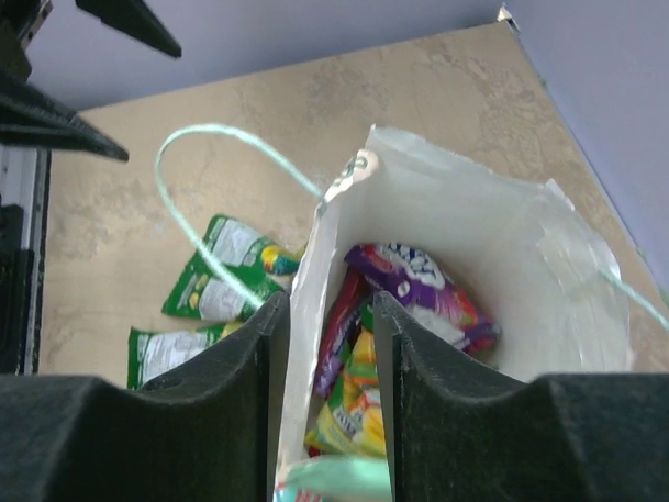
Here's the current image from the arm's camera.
[request] Between the bag at <492, 248> and the surface at <270, 123>, what's closest to the camera?
[reply] The bag at <492, 248>.
[request] Between the purple packet at <415, 281> and the surface at <478, 401>, what's closest to the camera?
[reply] The surface at <478, 401>.
[request] Between the surface at <476, 137> and the surface at <410, 445>, what's closest to the camera?
[reply] The surface at <410, 445>.
[request] Between the surface at <289, 283> and the surface at <331, 120>, what's closest to the camera?
[reply] The surface at <289, 283>.
